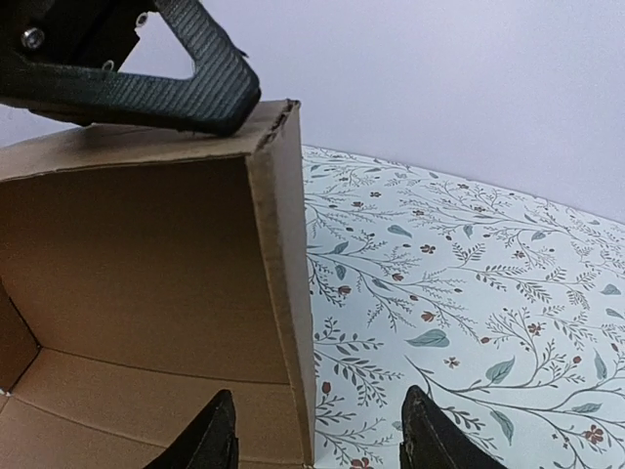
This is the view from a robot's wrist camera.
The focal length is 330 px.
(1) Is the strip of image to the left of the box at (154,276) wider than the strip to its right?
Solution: no
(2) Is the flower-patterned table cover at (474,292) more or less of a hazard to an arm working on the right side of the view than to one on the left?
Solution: more
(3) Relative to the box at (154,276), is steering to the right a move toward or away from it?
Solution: away from
